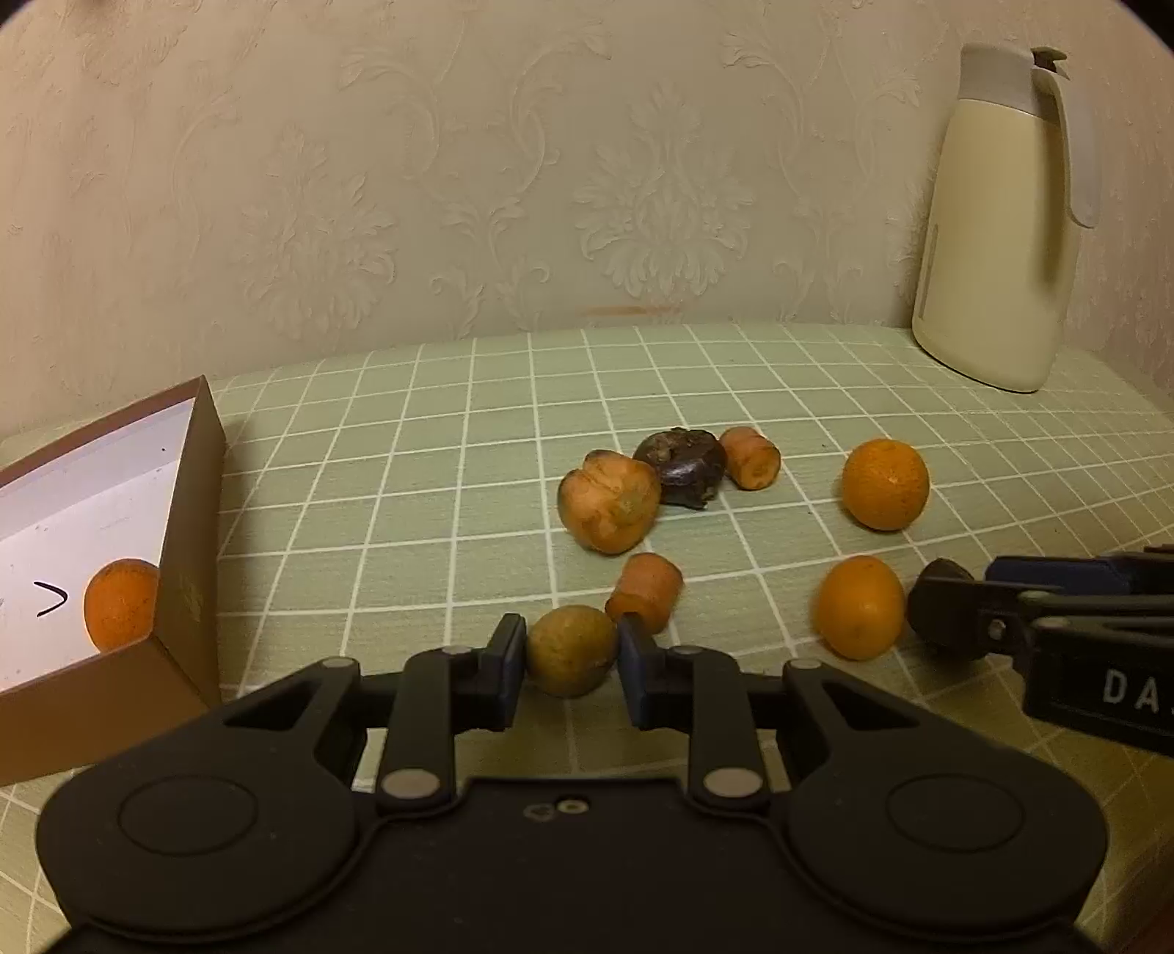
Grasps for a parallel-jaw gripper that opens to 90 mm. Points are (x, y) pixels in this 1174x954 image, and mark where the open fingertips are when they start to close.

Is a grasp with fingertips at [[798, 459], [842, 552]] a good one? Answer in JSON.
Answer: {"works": false, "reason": "misses"}

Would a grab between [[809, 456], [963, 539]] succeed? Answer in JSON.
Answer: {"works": true}

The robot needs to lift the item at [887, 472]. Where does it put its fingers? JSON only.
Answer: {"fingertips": [[810, 499], [942, 506]]}

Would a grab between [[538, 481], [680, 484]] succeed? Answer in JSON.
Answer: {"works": false, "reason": "slips"}

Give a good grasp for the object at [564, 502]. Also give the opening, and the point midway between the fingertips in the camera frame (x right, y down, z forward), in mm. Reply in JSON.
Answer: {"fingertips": [[531, 523], [687, 524]], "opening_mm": 58, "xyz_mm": [12, 10, 204]}

